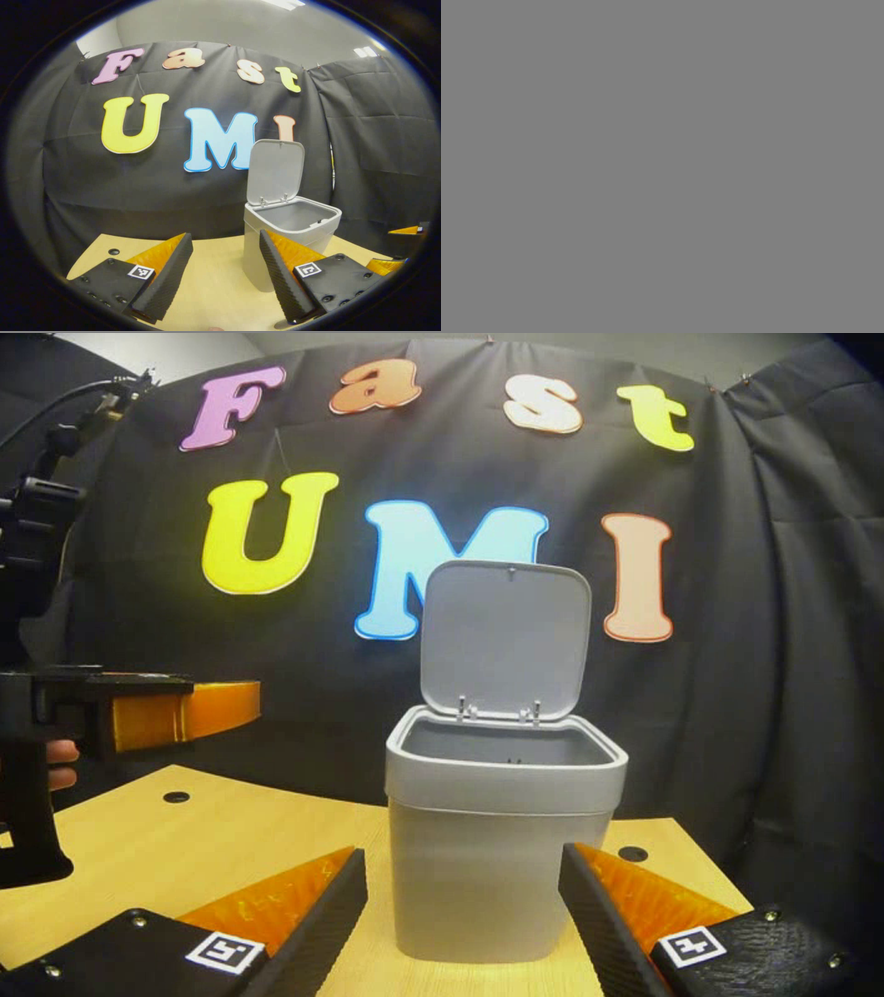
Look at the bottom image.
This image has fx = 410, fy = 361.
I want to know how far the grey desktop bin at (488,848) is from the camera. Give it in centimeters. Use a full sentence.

In this image, the depth of the grey desktop bin at (488,848) is roughly 27.9 cm.

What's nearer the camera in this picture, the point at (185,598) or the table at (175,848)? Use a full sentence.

The nearer to the camera, of the point at (185,598) and the table at (175,848), is the table at (175,848).

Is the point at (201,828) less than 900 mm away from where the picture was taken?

Yep.

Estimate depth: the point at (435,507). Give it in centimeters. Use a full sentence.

The point at (435,507) lies at roughly 69.9 cm from the camera.

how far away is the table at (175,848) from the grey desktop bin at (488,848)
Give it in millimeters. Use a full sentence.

The real-world distance between the grey desktop bin at (488,848) and the table at (175,848) is approximately 501 mm.

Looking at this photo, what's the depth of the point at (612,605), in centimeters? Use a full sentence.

The estimated depth of the point at (612,605) from the camera is 70.4 cm.

